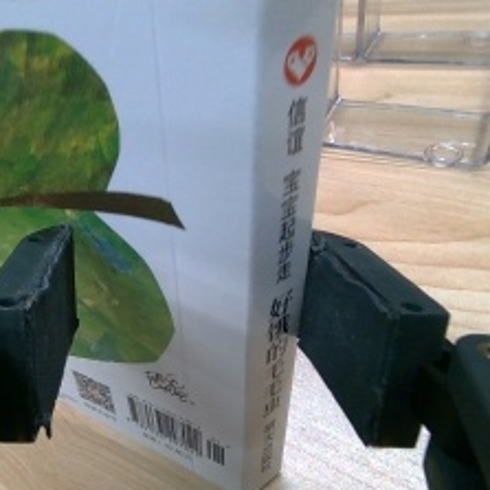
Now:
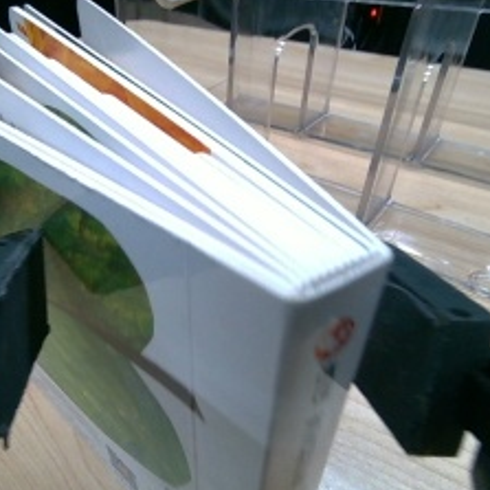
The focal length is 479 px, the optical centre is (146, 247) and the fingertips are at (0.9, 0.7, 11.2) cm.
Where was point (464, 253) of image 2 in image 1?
[419, 131]
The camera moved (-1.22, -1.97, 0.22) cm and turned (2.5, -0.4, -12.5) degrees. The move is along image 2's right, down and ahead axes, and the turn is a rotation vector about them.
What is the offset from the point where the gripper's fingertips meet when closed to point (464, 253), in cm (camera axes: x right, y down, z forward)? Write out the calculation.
In image 1: (419, 131)
Lens distortion: small
Corrected for the turn = (419, 131) rotated by (-2.5, 0.4, 12.5) degrees = (438, 214)
Disparity in y = 214 - 253 = -39 px
Pixels from centre = 214 - 247 = -33 px
Depth = (focal length * move down - pixels from centre * move ahead) / disparity = (479 * (-1.97) - (-33) * 0.22) / (-39) = (-943.63 - (-7.26)) / (-39) = -936.37 / (-39) = 24.0 cm
Right of the camera: about 16.1 cm
Down from the camera: about 0.3 cm
From the fingertips = (right, down, depth) - fingertips = (16.1, 0.3, 24.0) - (0.9, 0.7, 11.2) = (15.2, -0.4, 12.8) cm
Would the fingertips close on that exact spot? no
